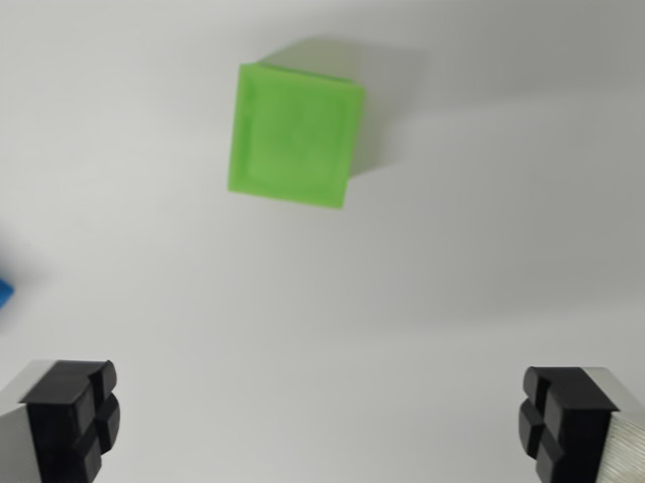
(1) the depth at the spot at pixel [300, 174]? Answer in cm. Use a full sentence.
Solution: The range from the camera to the spot at pixel [300, 174] is 22.6cm.
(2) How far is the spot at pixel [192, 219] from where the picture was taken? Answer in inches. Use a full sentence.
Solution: From the lens, the spot at pixel [192, 219] is about 11.2in away.
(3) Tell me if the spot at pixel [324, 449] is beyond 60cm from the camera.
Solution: no
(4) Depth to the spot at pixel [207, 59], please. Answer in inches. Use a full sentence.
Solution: From the lens, the spot at pixel [207, 59] is about 10.1in away.
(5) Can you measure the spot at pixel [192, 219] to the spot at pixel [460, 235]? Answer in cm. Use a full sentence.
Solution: Measured in 3D, the distance from the spot at pixel [192, 219] to the spot at pixel [460, 235] is 15.0cm.
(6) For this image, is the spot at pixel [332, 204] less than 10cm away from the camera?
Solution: no
